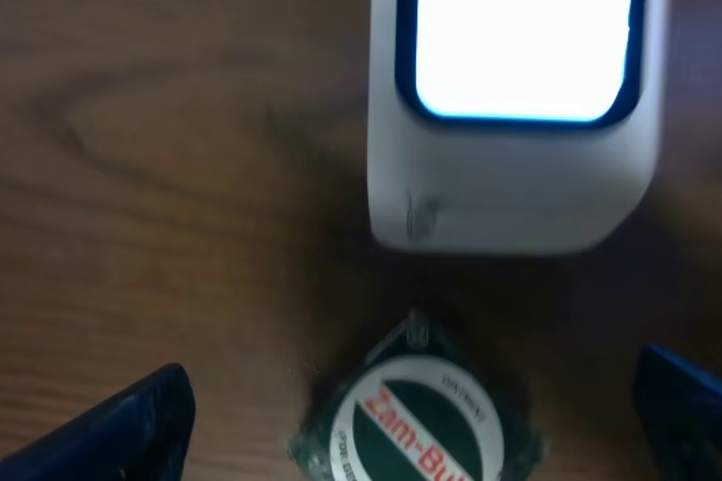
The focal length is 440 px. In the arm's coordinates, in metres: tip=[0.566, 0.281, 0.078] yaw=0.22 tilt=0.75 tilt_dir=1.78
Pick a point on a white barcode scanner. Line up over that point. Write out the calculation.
White barcode scanner: at (513, 125)
Spot straight below the gripper: (399, 389)
Offset right in the image ≈ 0.030 m
Offset up in the image ≈ 0.072 m
Image right, in the arm's axes = (cos(yaw), sin(yaw)) = (cos(0.22), sin(0.22)) = (0.976, 0.218)
Image up, in the arm's axes = (-sin(yaw), cos(yaw)) = (-0.218, 0.976)
Move = offset right × image right + offset up × image up = 0.030 × (0.976, 0.218) + 0.072 × (-0.218, 0.976) = (0.014, 0.077) m
New position = tip + move = (0.566, 0.281) + (0.014, 0.077) = (0.580, 0.358) m
Length of the move = √(0.014² + 0.077²) = 0.078 m
Lined up to begin with (within 0.02 m)? 0.078 ≥ 0.02, so no
